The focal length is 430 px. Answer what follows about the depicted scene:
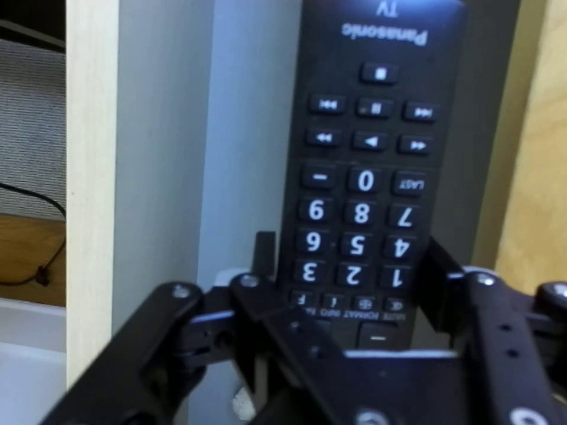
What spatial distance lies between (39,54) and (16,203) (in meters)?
0.38

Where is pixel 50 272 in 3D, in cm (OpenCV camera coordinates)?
(-62.2, 16.0, 112.3)

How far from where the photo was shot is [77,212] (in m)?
0.22

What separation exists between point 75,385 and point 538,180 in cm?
15.5

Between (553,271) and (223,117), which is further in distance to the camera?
(223,117)

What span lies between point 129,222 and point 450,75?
182 mm

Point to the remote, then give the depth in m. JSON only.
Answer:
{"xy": [365, 160], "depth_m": 0.139}

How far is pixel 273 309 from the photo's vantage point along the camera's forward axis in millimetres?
104

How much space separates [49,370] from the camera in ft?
2.95

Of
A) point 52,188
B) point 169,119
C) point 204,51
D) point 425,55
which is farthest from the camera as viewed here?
point 52,188

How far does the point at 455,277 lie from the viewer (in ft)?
0.43

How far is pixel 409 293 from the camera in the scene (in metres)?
0.15

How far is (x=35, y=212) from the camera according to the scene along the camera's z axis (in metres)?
1.09

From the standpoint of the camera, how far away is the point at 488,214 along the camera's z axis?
0.17 metres

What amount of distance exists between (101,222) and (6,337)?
0.97m

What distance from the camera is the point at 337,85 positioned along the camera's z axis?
0.13 m

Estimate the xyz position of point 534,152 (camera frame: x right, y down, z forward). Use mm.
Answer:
(86, -21, 154)

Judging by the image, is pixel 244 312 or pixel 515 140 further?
pixel 515 140
